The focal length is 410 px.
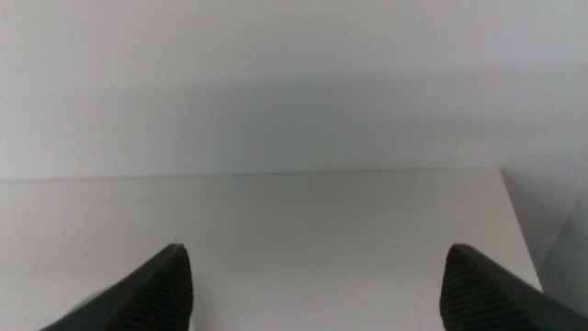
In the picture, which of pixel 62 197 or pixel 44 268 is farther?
pixel 62 197

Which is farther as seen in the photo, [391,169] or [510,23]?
[391,169]

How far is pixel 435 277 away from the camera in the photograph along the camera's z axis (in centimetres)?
52.1

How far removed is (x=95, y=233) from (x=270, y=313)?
1.010 ft

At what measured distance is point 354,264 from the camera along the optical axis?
0.55m

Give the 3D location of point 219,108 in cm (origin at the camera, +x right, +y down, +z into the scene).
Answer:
(-9.9, -8.6, 59.9)

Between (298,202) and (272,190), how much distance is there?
5.0 centimetres

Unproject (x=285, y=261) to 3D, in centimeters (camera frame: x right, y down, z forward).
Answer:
(-0.4, 12.7, 56.3)

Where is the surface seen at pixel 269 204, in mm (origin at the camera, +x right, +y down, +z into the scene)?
(-28, 57, 639)

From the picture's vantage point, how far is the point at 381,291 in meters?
0.52

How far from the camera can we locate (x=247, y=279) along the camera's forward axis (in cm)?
55.0

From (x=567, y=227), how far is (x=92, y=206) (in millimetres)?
804

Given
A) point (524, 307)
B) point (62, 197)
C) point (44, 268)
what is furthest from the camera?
point (62, 197)

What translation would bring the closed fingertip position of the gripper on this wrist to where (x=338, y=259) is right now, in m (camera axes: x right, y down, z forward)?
(0.060, 0.091, 0.435)

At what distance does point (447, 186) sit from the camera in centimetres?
62.6

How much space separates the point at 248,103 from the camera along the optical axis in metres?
0.59

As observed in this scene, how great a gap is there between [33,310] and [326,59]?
50.8 centimetres

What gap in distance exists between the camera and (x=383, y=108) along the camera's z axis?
58.3 centimetres

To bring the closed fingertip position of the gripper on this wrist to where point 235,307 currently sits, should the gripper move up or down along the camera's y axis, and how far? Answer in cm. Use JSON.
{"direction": "down", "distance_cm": 14.4}

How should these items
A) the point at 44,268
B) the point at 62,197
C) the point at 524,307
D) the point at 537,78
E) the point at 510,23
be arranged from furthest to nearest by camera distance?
the point at 62,197, the point at 44,268, the point at 537,78, the point at 510,23, the point at 524,307

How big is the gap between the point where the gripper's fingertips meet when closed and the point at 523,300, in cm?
5.3

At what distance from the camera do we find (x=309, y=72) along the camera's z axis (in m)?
0.55

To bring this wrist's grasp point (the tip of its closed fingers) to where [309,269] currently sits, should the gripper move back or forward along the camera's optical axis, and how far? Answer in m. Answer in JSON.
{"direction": "forward", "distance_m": 0.430}

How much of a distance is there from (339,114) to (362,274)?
22.3 cm

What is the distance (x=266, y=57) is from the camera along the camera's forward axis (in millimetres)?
539

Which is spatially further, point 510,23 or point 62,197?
point 62,197

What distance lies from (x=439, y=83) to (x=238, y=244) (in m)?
0.35
